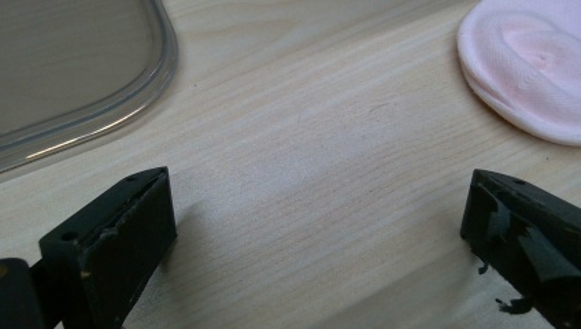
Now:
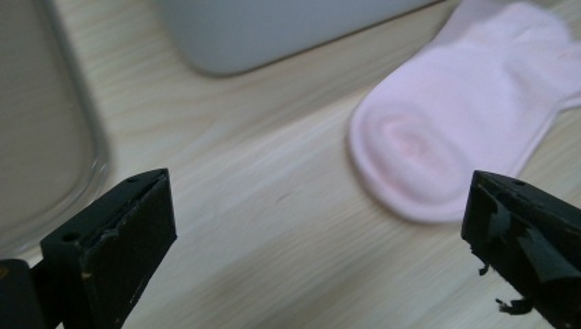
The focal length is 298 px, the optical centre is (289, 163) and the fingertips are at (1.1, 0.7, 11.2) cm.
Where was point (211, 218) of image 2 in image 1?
[292, 124]
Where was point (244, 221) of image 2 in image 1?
[331, 129]
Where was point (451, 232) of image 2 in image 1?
out of view
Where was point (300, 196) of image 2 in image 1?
[400, 107]
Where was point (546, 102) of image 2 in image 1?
out of view
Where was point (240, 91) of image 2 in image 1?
out of view
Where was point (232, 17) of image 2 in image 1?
out of view
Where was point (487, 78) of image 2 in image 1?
out of view
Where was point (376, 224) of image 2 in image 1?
[497, 142]
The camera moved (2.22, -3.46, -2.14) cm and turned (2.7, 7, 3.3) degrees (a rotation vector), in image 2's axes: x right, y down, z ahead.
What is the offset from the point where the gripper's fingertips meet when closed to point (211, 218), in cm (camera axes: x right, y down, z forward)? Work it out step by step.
In image 1: (292, 124)
Lens distortion: small
Corrected for the turn = (292, 124) rotated by (-2.7, -7, -3.3) degrees = (254, 139)
Parallax in y = 139 - 218 = -79 px
Pixels from centre = 139 - 163 = -24 px
Depth = (focal length * move down - pixels from centre * move ahead) / parallax = (298 * (-3.46) - (-24) * (-2.14)) / (-79) = (-1031.08 - 51.36) / (-79) = -1082.44 / (-79) = 13.7 cm
Right of the camera = (x - centre x) * depth / focal length = (211 - 289) * 13.7 / 298 = -3.6 cm
Down from the camera = (y - centre y) * depth / focal length = (218 - 163) * 13.7 / 298 = 2.5 cm
Offset = (right, down, depth) - fingertips = (-3.6, 2.5, 13.7) - (1.1, 0.7, 11.2) = (-4.7, 1.8, 2.5) cm
Between the fingers? no
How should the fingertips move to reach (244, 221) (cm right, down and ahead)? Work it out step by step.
In image 1: (331, 129)
Lens distortion: small
Corrected for the turn = (331, 129) rotated by (-2.7, -7, -3.3) degrees = (293, 142)
Parallax in y = 142 - 221 = -79 px
Pixels from centre = 142 - 163 = -21 px
Depth = (focal length * move down - pixels from centre * move ahead) / parallax = (298 * (-3.46) - (-21) * (-2.14)) / (-79) = (-1031.08 - 44.94) / (-79) = -1076.02 / (-79) = 13.6 cm
Right of the camera = (x - centre x) * depth / focal length = (244 - 289) * 13.6 / 298 = -2.1 cm
Down from the camera = (y - centre y) * depth / focal length = (221 - 163) * 13.6 / 298 = 2.6 cm
Offset = (right, down, depth) - fingertips = (-2.1, 2.6, 13.6) - (1.1, 0.7, 11.2) = (-3.2, 1.9, 2.4) cm
Between the fingers? no
